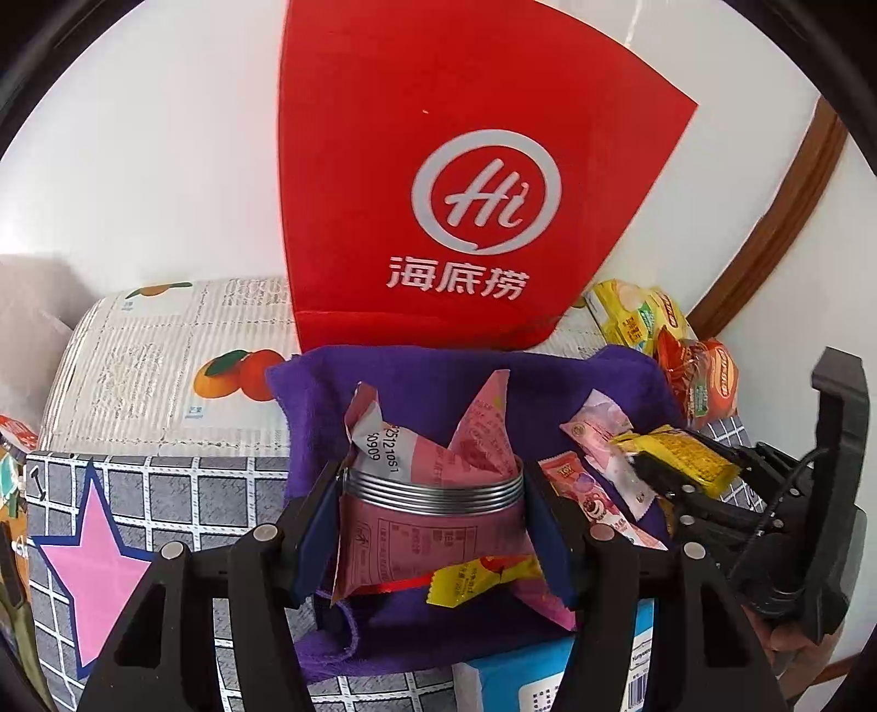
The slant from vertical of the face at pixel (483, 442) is 76 deg.
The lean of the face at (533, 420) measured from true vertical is 79 deg.
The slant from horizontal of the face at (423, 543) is 46 deg.
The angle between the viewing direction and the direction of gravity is 41 deg.
